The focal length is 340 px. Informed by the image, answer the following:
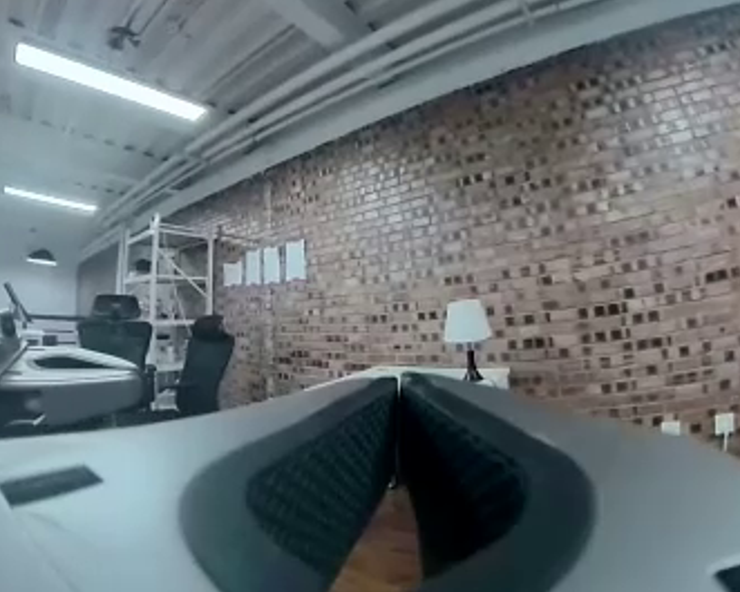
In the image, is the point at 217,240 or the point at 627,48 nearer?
the point at 627,48

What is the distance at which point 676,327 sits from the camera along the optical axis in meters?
1.156

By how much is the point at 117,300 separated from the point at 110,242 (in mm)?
4267

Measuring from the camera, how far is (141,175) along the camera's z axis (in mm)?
3987

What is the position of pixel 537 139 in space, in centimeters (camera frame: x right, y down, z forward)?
(84.6, -75.5, 143.8)

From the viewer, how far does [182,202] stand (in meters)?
3.754

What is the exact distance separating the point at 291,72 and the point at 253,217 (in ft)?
4.161

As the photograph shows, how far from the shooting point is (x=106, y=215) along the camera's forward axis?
4.517 metres

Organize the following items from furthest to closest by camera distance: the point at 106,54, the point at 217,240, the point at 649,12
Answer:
the point at 217,240 → the point at 106,54 → the point at 649,12

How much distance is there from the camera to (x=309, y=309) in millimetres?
2423

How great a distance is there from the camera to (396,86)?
190.9 cm

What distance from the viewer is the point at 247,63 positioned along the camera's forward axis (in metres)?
2.023

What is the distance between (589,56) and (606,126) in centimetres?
41.3

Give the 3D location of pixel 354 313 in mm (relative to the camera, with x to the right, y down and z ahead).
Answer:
(-99, 115, 2184)

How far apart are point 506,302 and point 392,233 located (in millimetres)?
780

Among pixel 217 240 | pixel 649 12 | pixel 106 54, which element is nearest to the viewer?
pixel 649 12

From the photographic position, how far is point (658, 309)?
1.199 meters

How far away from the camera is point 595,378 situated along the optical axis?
138.0 centimetres

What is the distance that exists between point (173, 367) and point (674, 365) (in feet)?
11.327

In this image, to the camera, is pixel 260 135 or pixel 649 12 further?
pixel 260 135

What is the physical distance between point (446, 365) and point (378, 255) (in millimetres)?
745

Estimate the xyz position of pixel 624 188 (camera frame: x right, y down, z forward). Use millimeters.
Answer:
(1155, -427, 1226)

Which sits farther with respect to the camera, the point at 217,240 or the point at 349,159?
the point at 217,240
